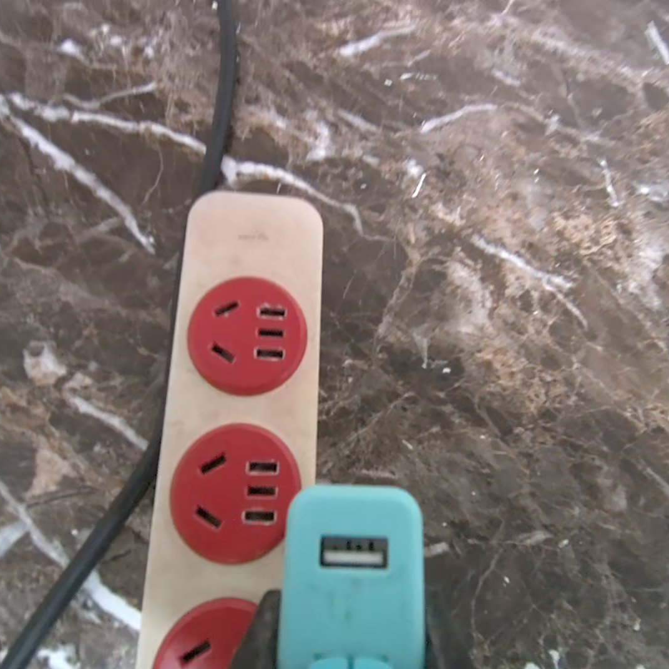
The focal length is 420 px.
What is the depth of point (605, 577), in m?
0.156
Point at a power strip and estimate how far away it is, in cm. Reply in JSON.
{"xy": [245, 349], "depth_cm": 13.0}
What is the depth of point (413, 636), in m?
0.071
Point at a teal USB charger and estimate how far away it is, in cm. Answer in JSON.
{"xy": [353, 594], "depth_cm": 7.3}
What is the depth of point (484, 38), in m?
0.212
